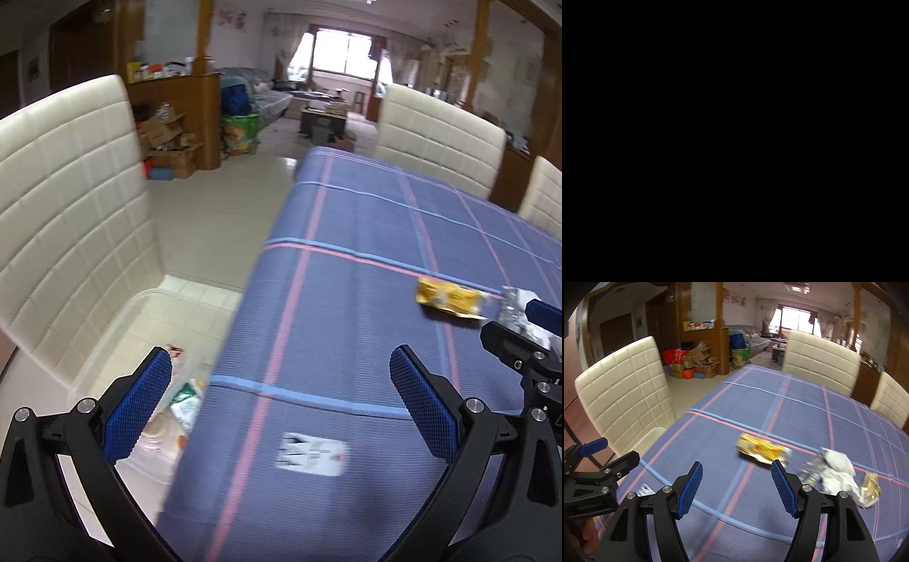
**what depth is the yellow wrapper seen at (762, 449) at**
0.21 m

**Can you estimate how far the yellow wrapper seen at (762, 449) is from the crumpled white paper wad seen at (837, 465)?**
0.14 m

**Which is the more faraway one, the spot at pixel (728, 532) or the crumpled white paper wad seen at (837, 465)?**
the crumpled white paper wad seen at (837, 465)

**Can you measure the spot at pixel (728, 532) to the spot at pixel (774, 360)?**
3.50 m

